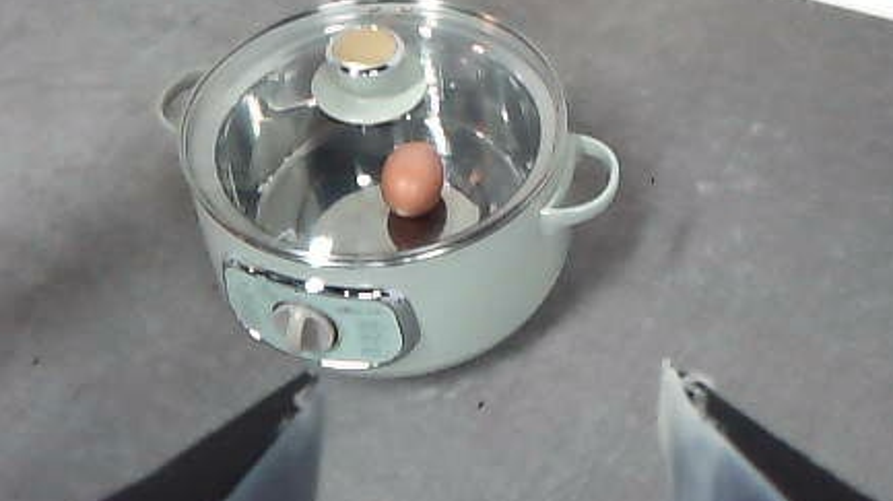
<question>With the gripper opened to 6.5 cm, will the brown egg at pixel (413,168) fit between the fingers? (Y/N)</question>
<answer>Y</answer>
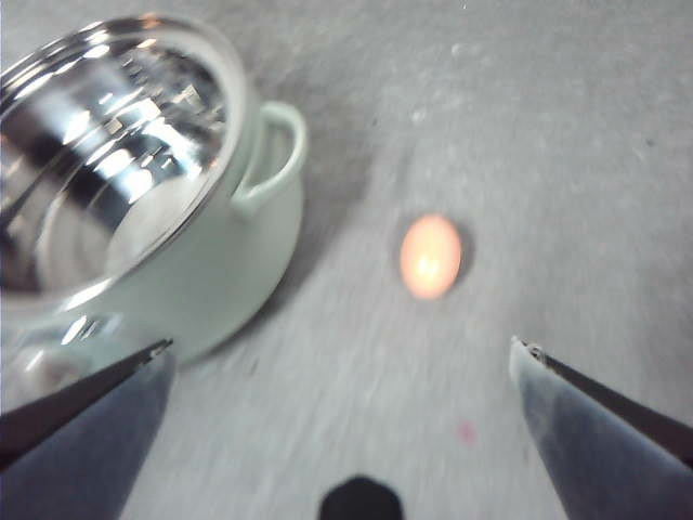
<question>With the gripper opened to 2 cm, will the egg fit between the fingers? (Y/N)</question>
<answer>N</answer>
